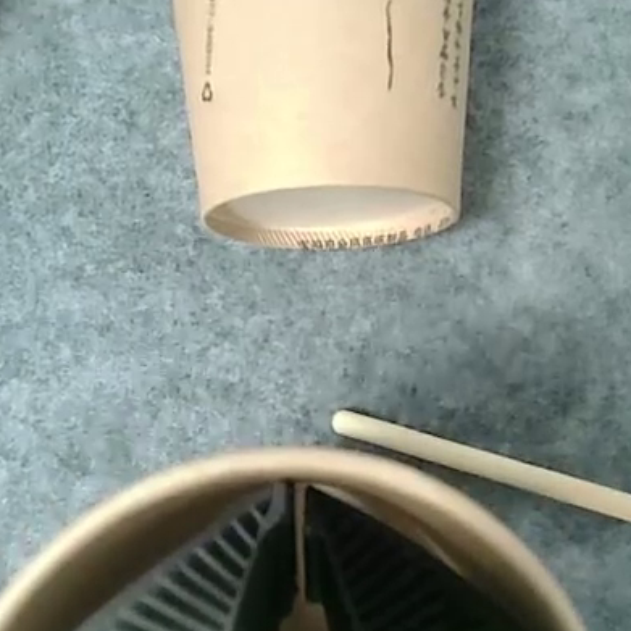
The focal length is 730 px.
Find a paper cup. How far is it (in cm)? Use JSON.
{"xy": [328, 99], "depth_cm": 11.6}
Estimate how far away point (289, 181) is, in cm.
11.7
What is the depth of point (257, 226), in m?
0.150
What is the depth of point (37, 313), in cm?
17.1
